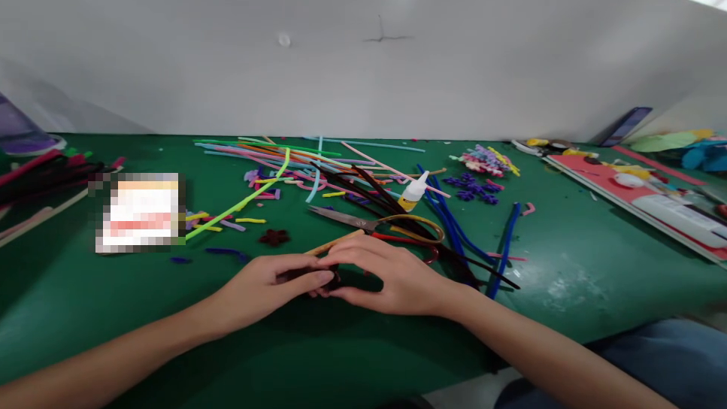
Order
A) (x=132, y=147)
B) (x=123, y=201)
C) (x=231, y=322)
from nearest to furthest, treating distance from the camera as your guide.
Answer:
(x=231, y=322), (x=123, y=201), (x=132, y=147)

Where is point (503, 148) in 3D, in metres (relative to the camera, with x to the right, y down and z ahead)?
(0.403, -0.214, 0.689)

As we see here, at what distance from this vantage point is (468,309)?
211 mm

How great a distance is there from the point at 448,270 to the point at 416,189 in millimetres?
152

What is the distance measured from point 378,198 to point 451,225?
130 millimetres

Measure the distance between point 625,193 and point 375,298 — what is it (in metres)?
0.72

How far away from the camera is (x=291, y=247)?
11.56 inches

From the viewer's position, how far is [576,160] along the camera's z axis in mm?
664

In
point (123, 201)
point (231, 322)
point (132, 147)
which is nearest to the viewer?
point (231, 322)

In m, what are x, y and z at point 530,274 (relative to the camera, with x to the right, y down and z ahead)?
(0.233, 0.129, 0.333)

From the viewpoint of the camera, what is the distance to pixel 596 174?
2.019 ft

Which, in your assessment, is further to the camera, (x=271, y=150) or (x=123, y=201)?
(x=271, y=150)

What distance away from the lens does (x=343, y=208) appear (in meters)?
0.36

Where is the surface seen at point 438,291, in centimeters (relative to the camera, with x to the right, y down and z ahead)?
(6.6, 10.2, 20.8)

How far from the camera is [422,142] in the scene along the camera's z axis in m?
0.63

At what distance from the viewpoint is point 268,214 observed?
33.2cm

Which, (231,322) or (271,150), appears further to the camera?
(271,150)

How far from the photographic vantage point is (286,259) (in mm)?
217

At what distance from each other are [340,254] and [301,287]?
50 millimetres

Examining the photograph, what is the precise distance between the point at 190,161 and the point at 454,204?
47.9 centimetres

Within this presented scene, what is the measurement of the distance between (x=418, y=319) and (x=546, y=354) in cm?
10.9

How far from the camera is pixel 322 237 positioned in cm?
31.2
